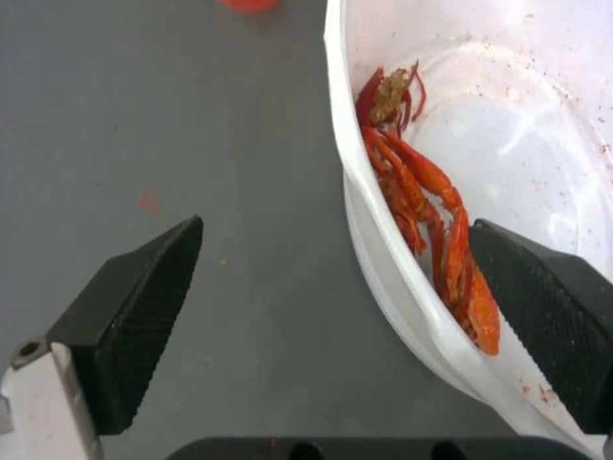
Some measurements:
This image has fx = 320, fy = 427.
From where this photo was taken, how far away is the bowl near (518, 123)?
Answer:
22.1 cm from the camera.
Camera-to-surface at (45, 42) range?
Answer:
Maybe 20.5 cm.
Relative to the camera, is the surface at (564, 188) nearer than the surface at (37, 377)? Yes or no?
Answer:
no
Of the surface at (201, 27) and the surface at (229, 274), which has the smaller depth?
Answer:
The surface at (229, 274) is closer to the camera.
